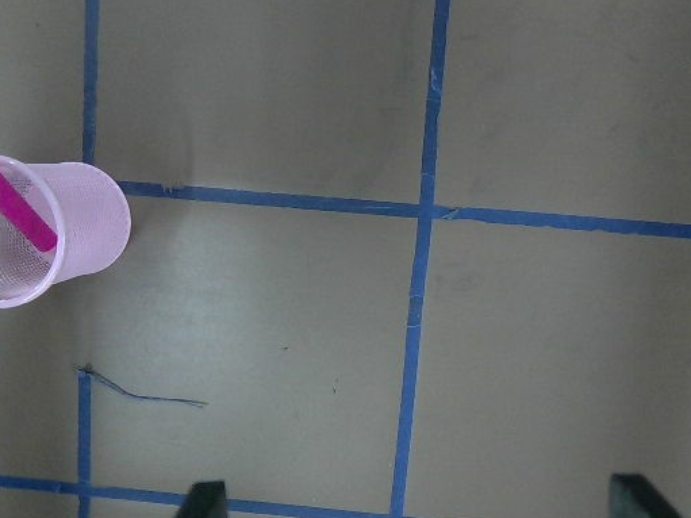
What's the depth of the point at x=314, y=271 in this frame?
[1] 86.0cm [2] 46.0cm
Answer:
2
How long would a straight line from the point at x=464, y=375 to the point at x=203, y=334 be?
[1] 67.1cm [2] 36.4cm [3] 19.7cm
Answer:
3
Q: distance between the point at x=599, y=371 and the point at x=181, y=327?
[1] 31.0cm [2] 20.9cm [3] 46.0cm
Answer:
1
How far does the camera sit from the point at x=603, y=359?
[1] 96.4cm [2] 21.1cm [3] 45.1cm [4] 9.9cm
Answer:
3
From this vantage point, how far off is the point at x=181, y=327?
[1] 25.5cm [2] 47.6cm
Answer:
2
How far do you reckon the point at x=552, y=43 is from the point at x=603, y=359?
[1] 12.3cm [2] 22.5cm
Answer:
2
